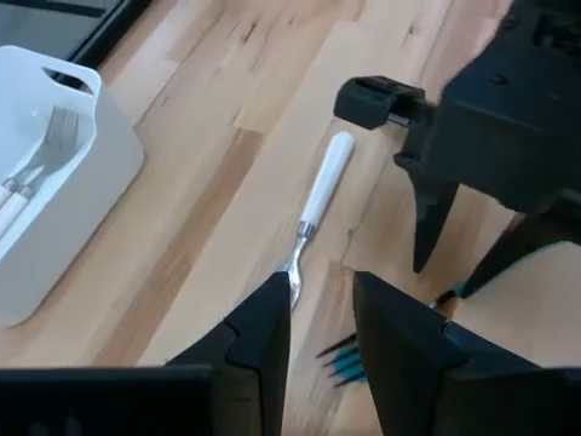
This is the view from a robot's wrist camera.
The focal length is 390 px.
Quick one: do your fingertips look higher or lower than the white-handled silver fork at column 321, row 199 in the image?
lower
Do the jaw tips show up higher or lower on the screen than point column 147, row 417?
higher
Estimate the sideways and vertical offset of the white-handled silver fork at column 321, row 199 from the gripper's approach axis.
right: 0.015m, then down: 0.027m
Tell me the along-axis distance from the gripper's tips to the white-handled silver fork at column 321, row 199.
about 0.179m
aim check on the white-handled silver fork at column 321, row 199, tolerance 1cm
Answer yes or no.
no
